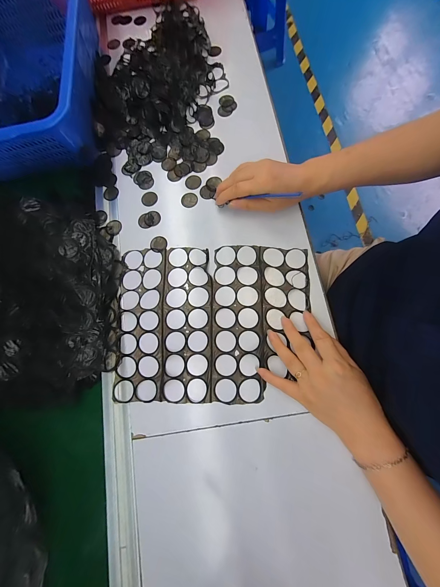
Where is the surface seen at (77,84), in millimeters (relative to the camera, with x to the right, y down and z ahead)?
(-252, -369, 426)

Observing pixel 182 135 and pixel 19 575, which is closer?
pixel 19 575

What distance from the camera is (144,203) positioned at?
41.4cm

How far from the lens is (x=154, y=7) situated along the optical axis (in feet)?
1.694

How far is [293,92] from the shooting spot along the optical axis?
50.65 inches

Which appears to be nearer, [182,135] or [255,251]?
[255,251]

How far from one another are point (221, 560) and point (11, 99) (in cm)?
88.3

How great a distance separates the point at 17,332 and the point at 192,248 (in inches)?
11.12

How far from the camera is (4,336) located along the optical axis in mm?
350

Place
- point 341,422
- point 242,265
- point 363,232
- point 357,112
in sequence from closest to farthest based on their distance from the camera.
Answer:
1. point 341,422
2. point 242,265
3. point 363,232
4. point 357,112

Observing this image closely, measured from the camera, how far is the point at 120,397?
341 mm

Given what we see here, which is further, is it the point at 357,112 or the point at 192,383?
the point at 357,112

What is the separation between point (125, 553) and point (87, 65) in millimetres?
752

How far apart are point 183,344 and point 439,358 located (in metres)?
0.278

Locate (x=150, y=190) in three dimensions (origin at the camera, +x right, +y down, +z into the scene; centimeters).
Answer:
(-12.0, -17.8, 41.9)

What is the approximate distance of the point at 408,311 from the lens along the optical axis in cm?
22.7

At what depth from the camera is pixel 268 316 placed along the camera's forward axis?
350 mm

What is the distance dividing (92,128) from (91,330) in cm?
36.2

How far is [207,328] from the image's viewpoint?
0.354 m

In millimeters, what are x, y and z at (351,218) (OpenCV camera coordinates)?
(599, -344, 1105)

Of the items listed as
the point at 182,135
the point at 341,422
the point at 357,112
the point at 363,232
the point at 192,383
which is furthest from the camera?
the point at 357,112

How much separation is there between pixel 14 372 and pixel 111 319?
0.144 meters

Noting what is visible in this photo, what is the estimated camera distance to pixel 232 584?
296 mm
